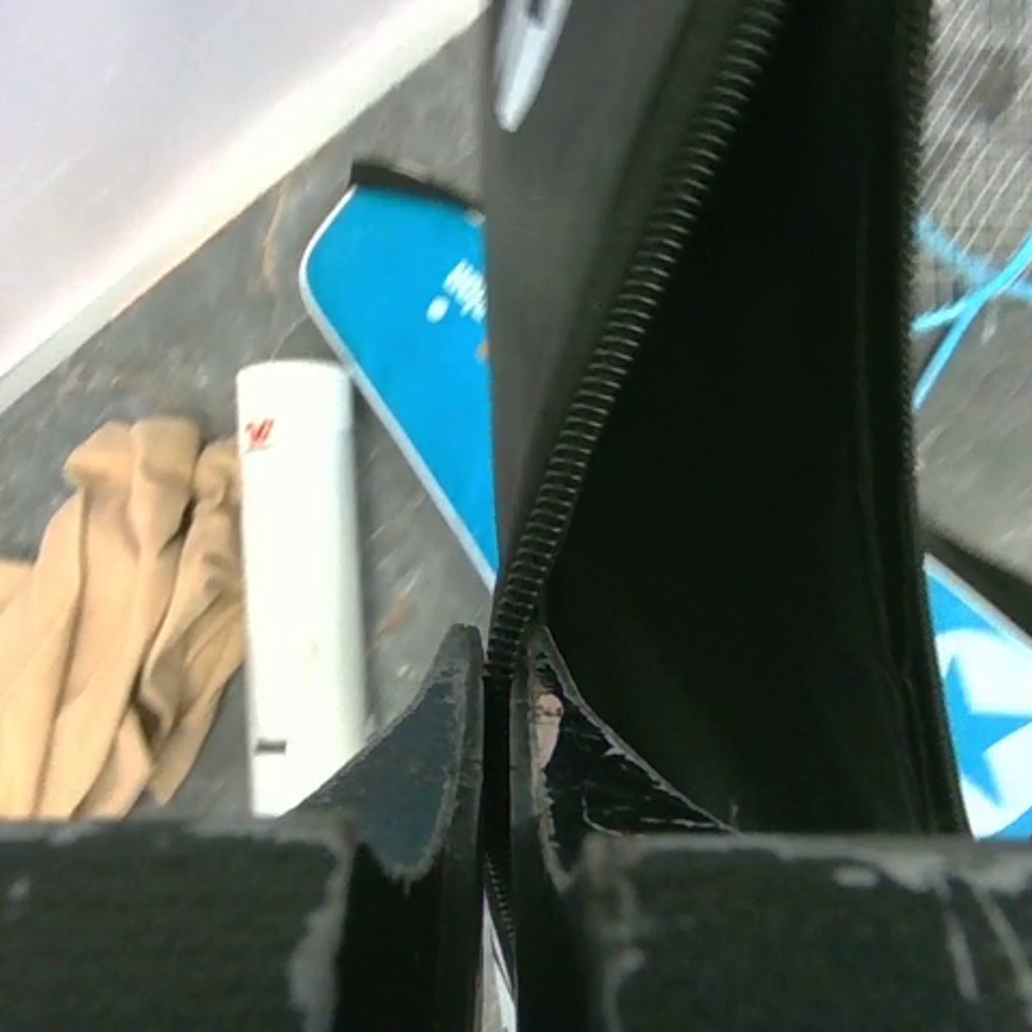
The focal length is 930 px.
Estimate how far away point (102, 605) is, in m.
0.524
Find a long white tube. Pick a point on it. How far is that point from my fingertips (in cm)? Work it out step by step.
Where the fingertips would meet: at (501, 635), depth ≈ 14.9 cm
Long white tube: at (299, 517), depth ≈ 51.2 cm
Forward = object depth - fingertip depth = 51.2 - 14.9 = 36.3 cm
Right of the fingertips ≈ -11.5 cm
Down from the fingertips ≈ -2.0 cm
Total distance = √(forward² + right² + down²) = √(36.3² + (-11.5)² + (-2.0)²) = 38.1 cm
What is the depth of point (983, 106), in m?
0.479
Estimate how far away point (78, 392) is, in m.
0.613
